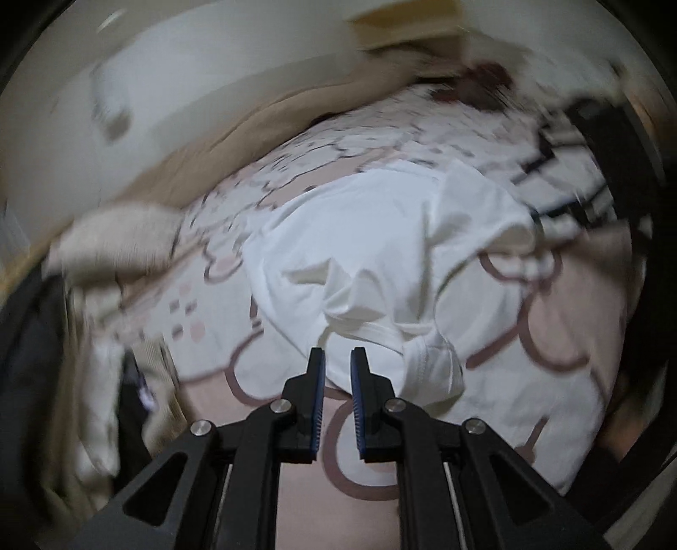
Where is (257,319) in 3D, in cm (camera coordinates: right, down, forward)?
(-9.5, 3.8, 30.5)

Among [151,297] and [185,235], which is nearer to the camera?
[151,297]

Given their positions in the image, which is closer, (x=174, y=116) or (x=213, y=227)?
(x=213, y=227)

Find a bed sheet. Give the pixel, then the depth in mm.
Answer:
(203,305), 378 mm

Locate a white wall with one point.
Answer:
(178, 72)

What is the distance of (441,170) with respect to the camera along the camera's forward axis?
1.226ft

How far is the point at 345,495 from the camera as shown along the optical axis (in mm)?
144

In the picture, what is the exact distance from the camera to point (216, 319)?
13.39 inches

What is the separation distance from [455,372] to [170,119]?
1405 mm

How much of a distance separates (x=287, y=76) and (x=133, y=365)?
1.566 meters

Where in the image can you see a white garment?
(381, 262)

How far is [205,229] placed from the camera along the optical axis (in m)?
0.595

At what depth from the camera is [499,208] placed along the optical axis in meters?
0.239

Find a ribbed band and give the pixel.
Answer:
[427,360]

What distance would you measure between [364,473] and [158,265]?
23.61 inches

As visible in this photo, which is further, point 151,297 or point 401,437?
point 151,297

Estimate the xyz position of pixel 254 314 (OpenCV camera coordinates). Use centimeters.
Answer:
(-10.2, 3.2, 31.5)

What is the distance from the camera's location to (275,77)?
105.7cm

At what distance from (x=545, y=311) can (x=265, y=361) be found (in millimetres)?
277

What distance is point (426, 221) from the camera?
0.888 ft

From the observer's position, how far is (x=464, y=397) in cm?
16.4

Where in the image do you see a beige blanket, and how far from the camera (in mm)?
(237, 140), 861 mm
